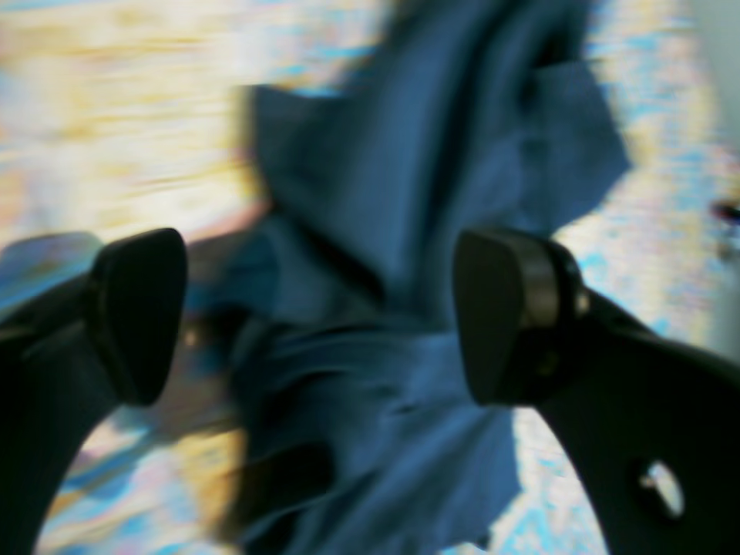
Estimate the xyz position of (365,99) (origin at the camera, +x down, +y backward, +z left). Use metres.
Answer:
(-0.095, -0.227, 0.003)

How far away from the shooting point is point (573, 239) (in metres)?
0.424

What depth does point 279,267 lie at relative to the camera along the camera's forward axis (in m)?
0.199

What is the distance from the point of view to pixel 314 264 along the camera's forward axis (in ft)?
0.695

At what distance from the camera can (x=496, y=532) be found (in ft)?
1.182

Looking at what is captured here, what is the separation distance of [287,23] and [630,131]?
1.472 ft

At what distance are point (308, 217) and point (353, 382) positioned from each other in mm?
90

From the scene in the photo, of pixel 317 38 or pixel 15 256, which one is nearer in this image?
pixel 15 256

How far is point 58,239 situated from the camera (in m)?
0.144

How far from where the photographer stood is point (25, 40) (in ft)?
0.444

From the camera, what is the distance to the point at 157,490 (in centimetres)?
17.1

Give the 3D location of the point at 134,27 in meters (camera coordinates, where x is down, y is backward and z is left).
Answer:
(-0.099, -0.158, 0.093)

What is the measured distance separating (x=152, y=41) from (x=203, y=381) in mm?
145

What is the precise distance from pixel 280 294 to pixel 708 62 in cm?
70.9

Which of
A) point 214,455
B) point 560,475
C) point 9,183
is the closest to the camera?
point 9,183

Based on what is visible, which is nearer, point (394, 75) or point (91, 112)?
point (91, 112)

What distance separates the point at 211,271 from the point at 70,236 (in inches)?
2.17

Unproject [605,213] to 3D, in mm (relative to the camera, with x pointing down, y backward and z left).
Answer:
(-68, -471, -249)

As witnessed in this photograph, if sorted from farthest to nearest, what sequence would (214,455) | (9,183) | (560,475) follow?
(560,475) → (214,455) → (9,183)

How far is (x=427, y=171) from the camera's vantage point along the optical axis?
0.252m

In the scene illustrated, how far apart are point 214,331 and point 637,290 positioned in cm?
54.3

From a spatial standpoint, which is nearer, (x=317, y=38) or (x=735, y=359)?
(x=317, y=38)

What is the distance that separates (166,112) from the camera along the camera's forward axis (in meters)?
0.167
